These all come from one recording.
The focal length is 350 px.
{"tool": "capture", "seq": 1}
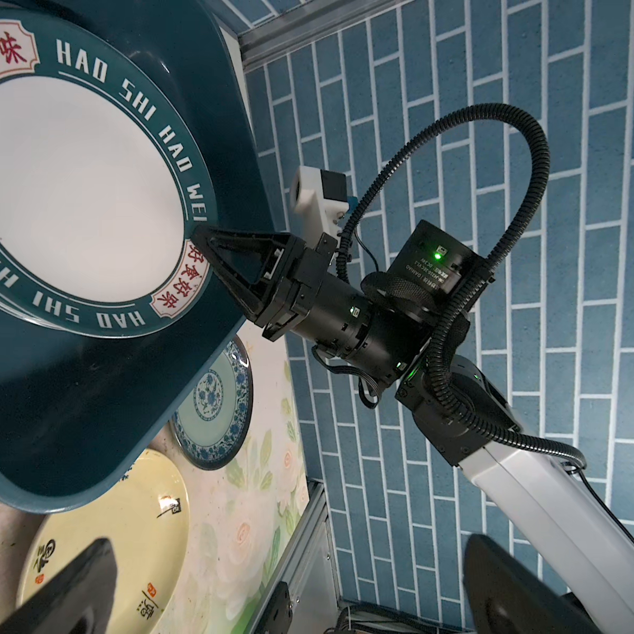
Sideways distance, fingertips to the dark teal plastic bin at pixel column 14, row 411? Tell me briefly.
Around 171 mm to the left.
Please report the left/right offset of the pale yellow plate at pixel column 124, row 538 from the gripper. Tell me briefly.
135 mm to the left, approximately.
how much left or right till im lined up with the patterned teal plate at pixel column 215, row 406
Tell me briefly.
About 81 mm to the left, I think.
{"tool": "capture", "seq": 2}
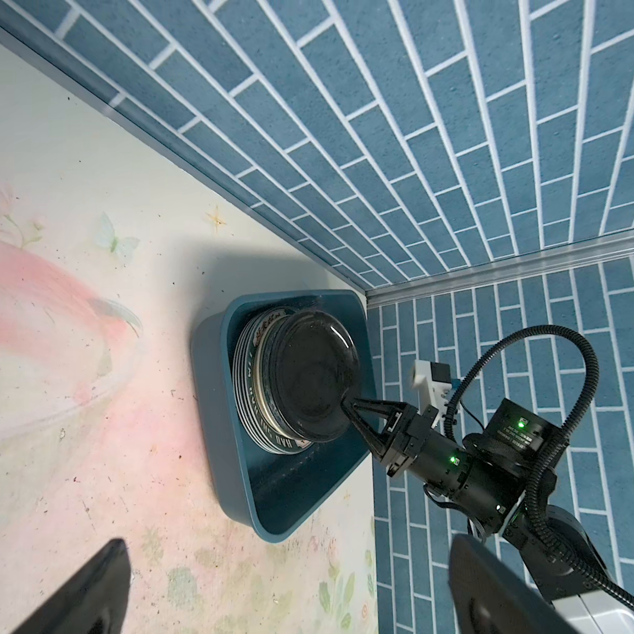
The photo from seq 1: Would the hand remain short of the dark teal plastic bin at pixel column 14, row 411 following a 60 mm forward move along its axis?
Yes.
